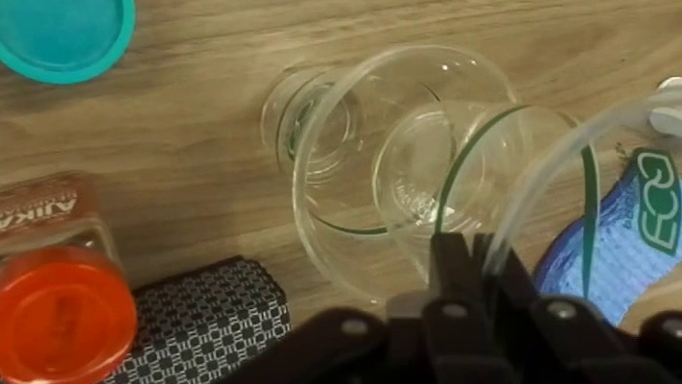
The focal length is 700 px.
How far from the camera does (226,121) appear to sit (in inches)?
12.83

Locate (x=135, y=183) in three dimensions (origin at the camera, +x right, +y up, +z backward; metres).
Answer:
(-0.092, 0.004, -0.317)

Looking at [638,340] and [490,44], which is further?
[490,44]

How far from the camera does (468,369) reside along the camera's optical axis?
0.10 m

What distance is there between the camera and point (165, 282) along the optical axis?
1.080ft

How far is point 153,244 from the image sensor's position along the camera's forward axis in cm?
32.8

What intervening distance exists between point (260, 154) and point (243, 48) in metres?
0.05

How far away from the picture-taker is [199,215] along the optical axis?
33.3 cm

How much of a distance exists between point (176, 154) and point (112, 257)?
9.3 cm

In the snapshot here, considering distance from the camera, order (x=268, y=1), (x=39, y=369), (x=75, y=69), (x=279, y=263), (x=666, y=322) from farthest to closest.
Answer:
1. (x=279, y=263)
2. (x=268, y=1)
3. (x=75, y=69)
4. (x=39, y=369)
5. (x=666, y=322)

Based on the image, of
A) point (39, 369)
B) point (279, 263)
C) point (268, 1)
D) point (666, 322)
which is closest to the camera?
point (666, 322)

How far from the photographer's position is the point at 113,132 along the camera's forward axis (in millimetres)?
307

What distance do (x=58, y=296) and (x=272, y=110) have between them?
0.497 ft

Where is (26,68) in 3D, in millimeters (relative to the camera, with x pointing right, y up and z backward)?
(-106, 42, -237)

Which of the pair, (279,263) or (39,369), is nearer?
(39,369)

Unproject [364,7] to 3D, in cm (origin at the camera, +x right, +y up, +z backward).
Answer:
(1.1, 8.9, -33.8)

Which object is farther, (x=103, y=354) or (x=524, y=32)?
(x=524, y=32)

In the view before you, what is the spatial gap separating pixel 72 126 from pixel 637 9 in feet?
1.03

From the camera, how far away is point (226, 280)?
31.7 cm

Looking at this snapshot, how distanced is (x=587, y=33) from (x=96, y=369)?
313 millimetres

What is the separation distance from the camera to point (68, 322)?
212 mm

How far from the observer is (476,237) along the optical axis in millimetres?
166

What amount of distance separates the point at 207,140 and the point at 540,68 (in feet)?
0.62
